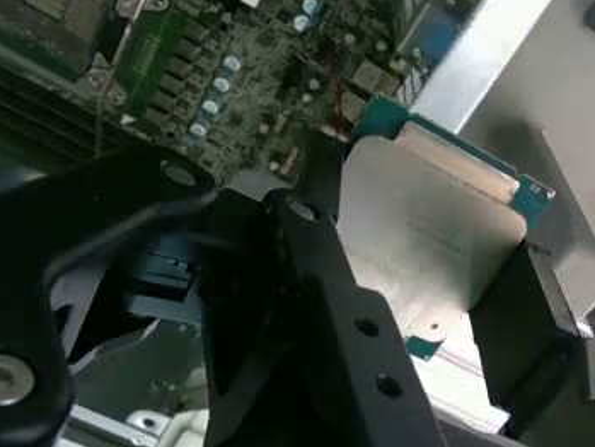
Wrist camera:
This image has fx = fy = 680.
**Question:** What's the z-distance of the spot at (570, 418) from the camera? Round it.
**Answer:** 0.10 m.

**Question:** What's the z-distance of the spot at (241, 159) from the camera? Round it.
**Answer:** 0.38 m.

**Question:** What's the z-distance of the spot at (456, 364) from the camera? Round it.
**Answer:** 0.45 m.

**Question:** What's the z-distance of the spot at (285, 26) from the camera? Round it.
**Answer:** 0.34 m.

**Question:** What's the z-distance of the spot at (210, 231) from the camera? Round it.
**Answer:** 0.11 m.

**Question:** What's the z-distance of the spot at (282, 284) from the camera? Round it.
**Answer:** 0.10 m.

